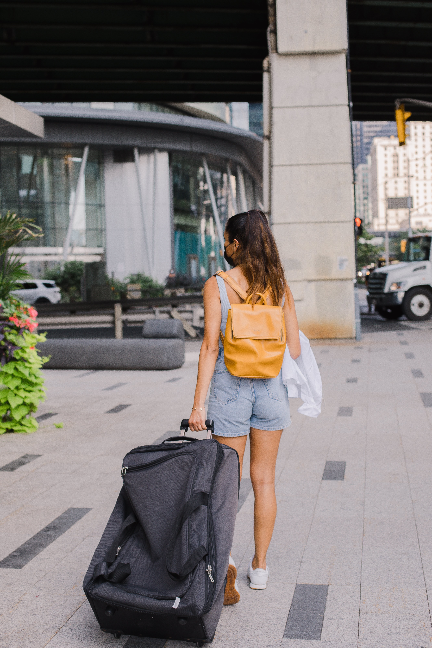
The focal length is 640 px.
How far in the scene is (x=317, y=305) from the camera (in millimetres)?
14086

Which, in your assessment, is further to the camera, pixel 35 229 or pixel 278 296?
pixel 35 229

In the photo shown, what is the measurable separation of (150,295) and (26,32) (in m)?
19.7

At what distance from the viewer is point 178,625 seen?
96.1 inches

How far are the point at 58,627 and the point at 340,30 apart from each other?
45.8 ft

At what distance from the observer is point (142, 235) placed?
4256 cm

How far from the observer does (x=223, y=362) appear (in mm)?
2953

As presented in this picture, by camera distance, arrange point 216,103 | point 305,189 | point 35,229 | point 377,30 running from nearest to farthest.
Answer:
1. point 305,189
2. point 377,30
3. point 35,229
4. point 216,103

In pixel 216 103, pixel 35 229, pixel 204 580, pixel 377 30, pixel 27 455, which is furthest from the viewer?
pixel 216 103

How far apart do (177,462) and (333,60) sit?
44.2ft

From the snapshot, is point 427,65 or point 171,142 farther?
point 171,142

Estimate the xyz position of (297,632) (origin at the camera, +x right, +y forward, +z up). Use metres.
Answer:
(0.35, 2.74, -1.32)

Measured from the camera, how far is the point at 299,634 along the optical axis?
272 centimetres

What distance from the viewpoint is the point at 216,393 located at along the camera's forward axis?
2.95 m

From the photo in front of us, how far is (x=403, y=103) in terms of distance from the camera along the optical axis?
23.0m

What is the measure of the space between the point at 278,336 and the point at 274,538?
1543 mm

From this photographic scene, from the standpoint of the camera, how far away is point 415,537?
3.69m

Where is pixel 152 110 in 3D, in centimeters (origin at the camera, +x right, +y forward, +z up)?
(-431, 4325, 1446)

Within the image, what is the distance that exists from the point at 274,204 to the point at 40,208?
96.4ft

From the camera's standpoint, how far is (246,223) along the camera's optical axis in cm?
296

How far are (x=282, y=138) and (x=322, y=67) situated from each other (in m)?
1.81

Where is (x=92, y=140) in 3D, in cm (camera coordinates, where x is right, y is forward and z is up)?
(-774, 3988, 1146)

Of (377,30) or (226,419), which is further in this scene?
(377,30)
